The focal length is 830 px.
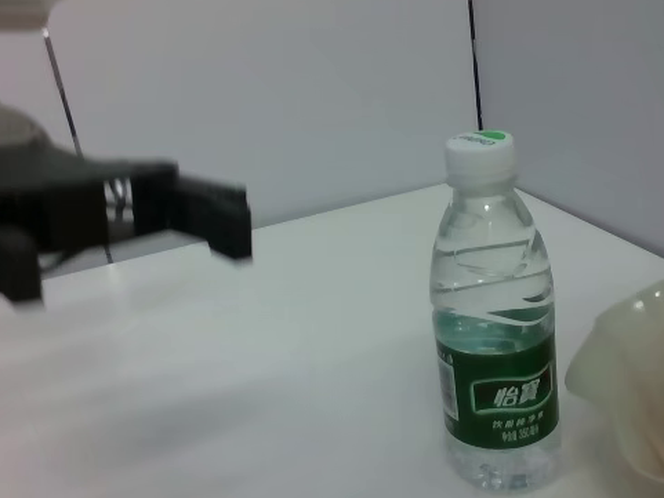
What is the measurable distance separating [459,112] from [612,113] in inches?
9.12

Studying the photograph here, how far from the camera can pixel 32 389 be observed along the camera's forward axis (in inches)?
23.76

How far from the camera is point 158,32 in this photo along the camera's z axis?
772 mm

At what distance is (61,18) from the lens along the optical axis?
748mm

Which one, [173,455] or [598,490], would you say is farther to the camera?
[173,455]

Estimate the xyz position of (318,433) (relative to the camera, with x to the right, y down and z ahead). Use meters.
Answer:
(-0.008, 0.109, 0.495)

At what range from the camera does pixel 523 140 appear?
2.661ft

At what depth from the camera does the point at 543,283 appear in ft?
1.245

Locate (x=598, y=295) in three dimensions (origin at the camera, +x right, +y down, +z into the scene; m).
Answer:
(0.195, 0.034, 0.603)

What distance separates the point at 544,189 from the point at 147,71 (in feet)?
1.274

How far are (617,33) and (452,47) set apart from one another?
23.8 cm

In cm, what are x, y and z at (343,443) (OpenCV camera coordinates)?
(0.6, 11.2, 48.1)

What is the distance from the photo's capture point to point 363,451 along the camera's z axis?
1.545ft

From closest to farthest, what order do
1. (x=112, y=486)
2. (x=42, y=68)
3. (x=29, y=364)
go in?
(x=112, y=486), (x=29, y=364), (x=42, y=68)

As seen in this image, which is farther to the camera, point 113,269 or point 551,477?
point 113,269

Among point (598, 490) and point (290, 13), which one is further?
point (290, 13)

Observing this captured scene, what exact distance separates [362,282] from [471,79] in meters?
0.294

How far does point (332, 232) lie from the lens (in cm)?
81.0

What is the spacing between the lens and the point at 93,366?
0.622 meters

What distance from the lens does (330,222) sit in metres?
0.836

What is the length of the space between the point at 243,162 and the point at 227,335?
25.2 cm

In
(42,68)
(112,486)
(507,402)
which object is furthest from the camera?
(42,68)

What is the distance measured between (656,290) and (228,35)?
479mm
